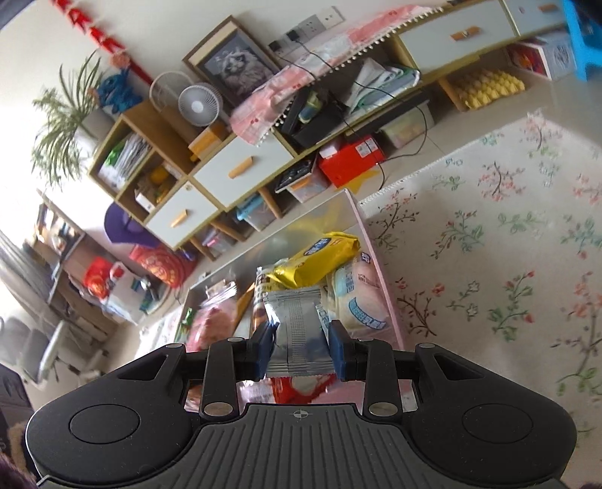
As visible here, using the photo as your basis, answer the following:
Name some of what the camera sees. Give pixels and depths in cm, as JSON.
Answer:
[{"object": "silver packet", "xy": [299, 335], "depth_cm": 12.9}, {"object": "yellow packet", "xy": [320, 259], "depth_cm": 25.1}, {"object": "pale blue-labelled packet", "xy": [361, 304], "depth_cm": 18.7}]

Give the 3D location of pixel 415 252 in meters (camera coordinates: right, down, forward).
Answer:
(0.098, -0.006, 0.229)

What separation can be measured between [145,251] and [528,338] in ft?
5.079

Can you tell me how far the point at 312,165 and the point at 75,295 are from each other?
2145mm

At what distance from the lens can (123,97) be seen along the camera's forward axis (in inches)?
35.19

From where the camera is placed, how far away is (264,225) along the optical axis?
1.215 m

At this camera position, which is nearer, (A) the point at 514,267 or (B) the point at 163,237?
(A) the point at 514,267

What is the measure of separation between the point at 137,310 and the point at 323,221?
1739mm

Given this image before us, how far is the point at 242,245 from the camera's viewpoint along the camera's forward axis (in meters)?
1.268

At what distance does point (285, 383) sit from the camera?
0.160m

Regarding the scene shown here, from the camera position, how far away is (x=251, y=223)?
1.192 meters

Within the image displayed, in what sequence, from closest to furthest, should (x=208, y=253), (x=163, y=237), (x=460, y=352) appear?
1. (x=460, y=352)
2. (x=163, y=237)
3. (x=208, y=253)

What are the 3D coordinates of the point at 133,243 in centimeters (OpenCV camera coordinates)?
(-85.7, -8.5, 124.5)

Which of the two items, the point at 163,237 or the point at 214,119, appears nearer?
the point at 214,119

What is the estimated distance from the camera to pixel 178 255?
55.87 inches

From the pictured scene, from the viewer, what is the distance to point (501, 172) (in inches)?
8.23

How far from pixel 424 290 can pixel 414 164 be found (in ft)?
2.472

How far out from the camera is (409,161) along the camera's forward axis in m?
0.849
